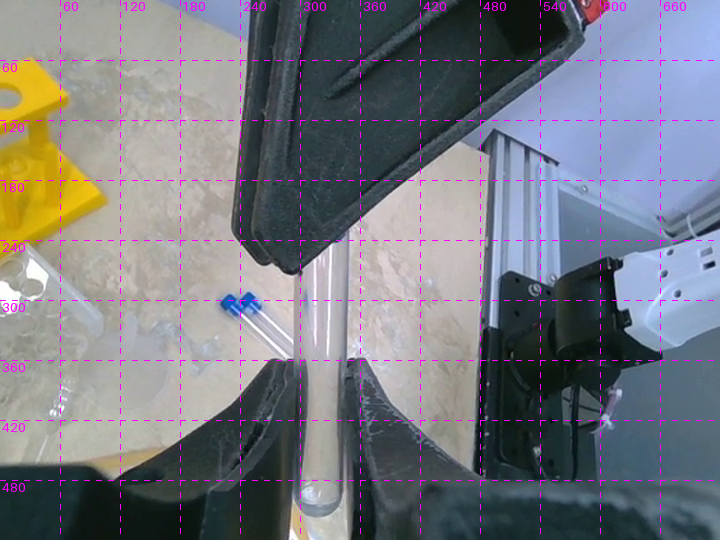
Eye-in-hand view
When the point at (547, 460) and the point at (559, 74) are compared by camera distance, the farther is the point at (559, 74).
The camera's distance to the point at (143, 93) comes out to 509 millimetres.
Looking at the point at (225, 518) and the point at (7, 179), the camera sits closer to the point at (225, 518).
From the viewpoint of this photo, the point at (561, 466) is 499 millimetres away.
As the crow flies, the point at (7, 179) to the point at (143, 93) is 199 millimetres.
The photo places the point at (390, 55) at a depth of 113 millimetres.
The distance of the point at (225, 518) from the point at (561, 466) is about 502 millimetres.
